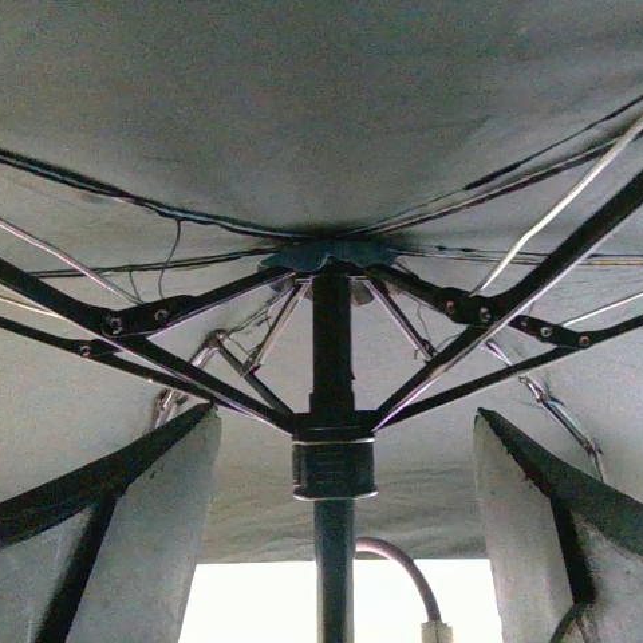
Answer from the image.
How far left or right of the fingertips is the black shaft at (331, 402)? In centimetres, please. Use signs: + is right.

-0.4

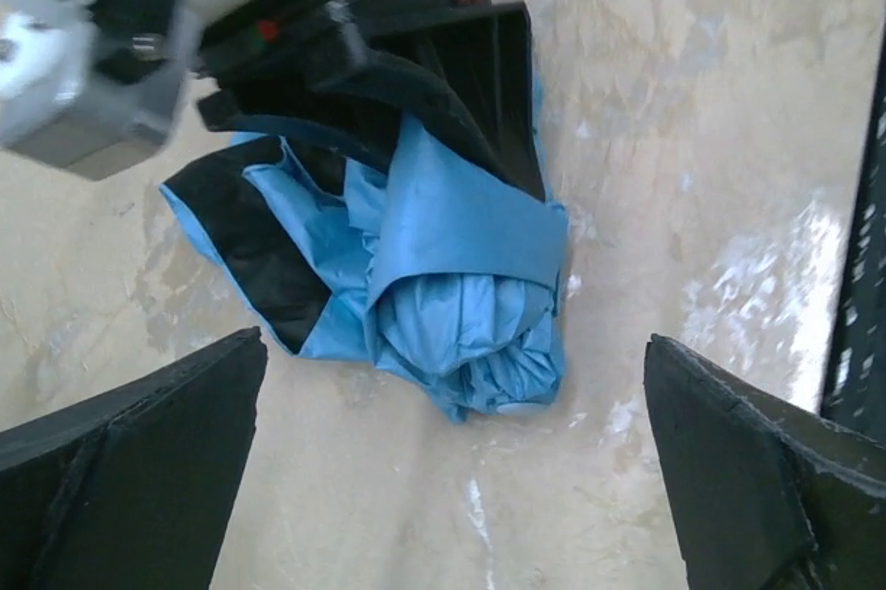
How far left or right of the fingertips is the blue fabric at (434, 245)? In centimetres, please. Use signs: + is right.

-0.9

